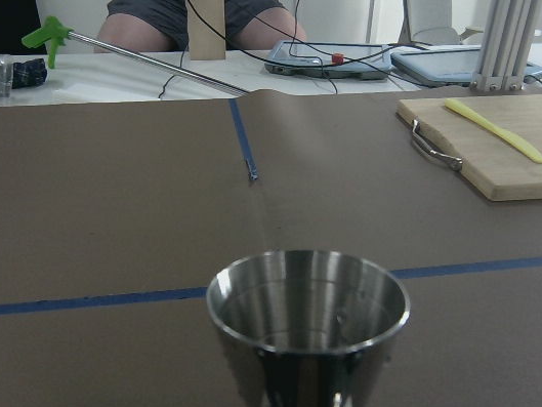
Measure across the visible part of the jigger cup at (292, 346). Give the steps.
Actual size ≈ 5.5 cm
Endpoints: (222, 346), (389, 346)
Size in pixels = 389 − 222 = 167 px
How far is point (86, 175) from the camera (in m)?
0.477
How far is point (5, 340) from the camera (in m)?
0.292
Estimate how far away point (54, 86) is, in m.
1.043
